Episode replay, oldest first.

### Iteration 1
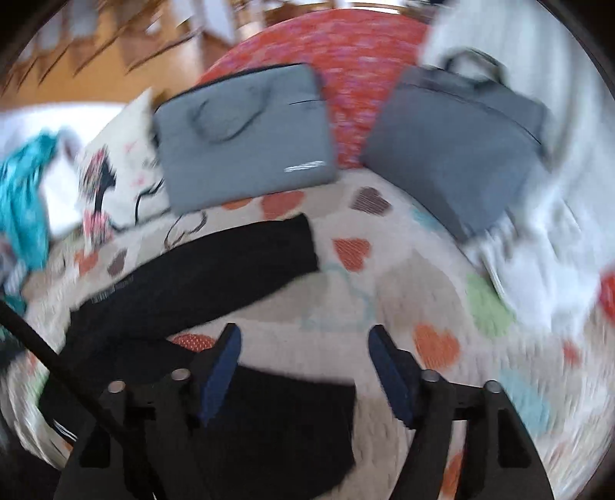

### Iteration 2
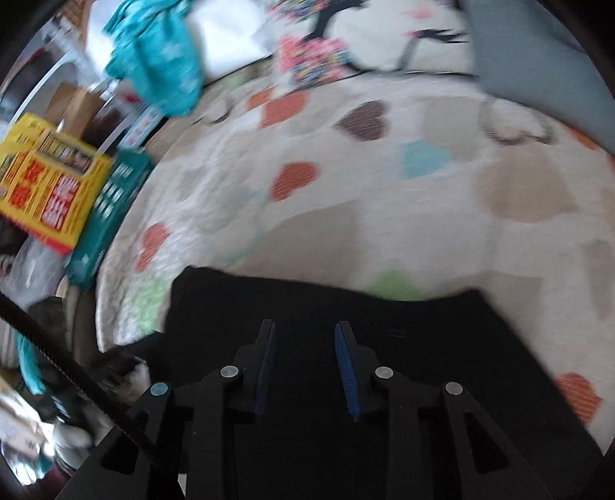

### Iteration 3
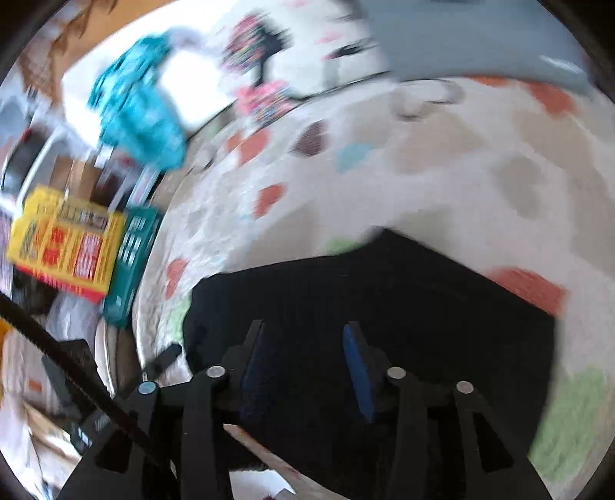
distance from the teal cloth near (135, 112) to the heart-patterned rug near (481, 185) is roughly 777 mm
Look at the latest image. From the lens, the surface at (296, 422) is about 182 mm away.
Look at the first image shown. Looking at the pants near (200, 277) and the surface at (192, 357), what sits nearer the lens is the surface at (192, 357).
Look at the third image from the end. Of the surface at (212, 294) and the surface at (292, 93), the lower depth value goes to the surface at (212, 294).
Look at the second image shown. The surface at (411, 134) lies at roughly 215 mm from the camera.
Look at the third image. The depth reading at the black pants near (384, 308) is 179 mm.
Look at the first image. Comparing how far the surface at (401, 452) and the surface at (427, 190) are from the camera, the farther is the surface at (427, 190).
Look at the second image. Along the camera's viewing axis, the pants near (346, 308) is 137 mm out.
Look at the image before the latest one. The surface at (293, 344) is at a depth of 138 mm.
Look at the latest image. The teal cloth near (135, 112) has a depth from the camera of 429 mm.
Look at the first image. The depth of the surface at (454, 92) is 248 mm.
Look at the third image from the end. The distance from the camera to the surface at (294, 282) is 309 mm.
